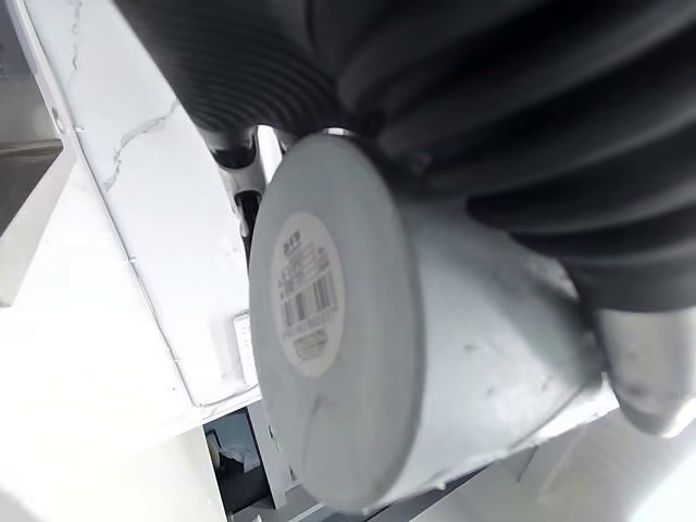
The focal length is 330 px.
Relative to point <361, 114>, the barcode label at pixel <307, 287> is further back by 0.9 inches.
The photo places point <284, 351> at a depth of 4.0 inches.
From where the picture was taken, point <343, 211> is about 2.9 inches away.
The distance between the lens and point <343, 37> is 2.2 inches.
Going straight from point <284, 351> to the barcode label at pixel <307, 287> covers 1.0 inches.
The 3D distance between point <208, 74> and point <361, 114> comes to 1.4 inches.
